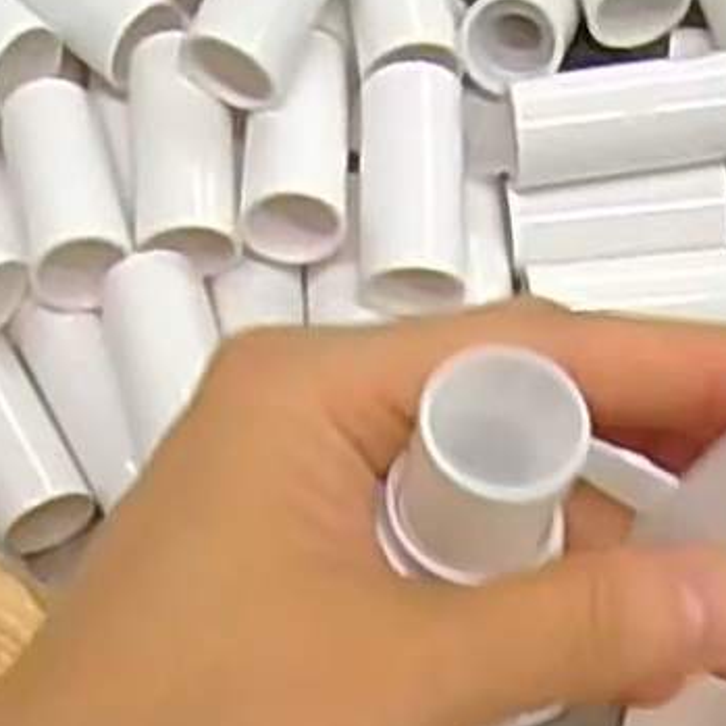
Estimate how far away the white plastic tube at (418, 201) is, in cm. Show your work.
Opposite edges: (412, 59), (411, 313)
Physical size ≈ 5.1 cm
Size in pixels = √((412 − 411)² + (313 − 59)²) = 254 px
Focal length ≈ 1470 px
Distance = focal length × physical size / size in pixels = 1470 × 5.1 / 254 = 29.5 cm
